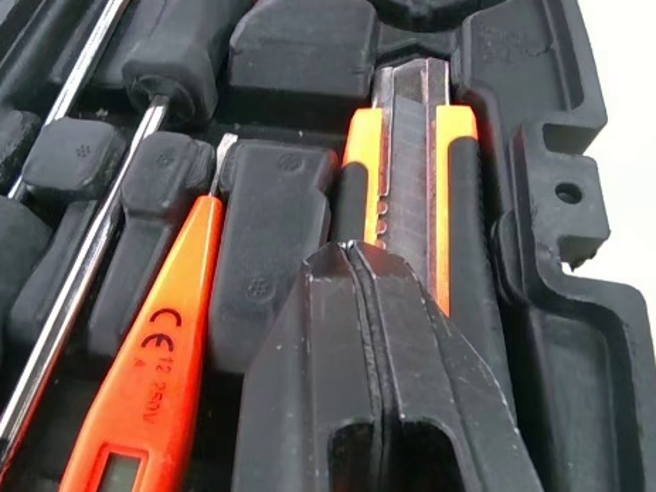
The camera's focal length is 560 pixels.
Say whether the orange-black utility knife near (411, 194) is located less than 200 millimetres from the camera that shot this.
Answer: yes
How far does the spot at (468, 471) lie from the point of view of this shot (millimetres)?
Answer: about 55 millimetres
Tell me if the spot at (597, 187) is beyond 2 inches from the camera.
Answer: yes
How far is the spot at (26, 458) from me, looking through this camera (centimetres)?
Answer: about 9.2 centimetres
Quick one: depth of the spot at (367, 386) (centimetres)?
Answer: about 6.1 centimetres
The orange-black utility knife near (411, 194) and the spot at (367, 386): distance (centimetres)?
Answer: about 6.1 centimetres
